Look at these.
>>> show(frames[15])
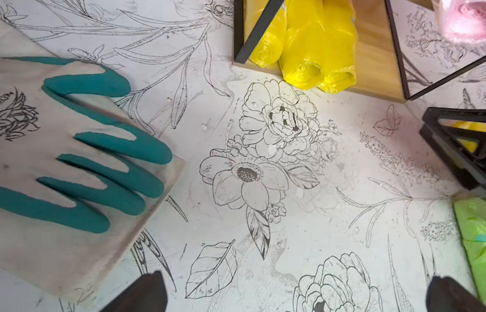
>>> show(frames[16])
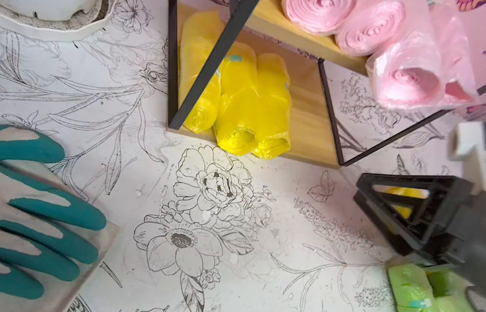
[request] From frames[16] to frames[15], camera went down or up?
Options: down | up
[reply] down
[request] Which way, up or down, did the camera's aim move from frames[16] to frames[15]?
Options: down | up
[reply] down
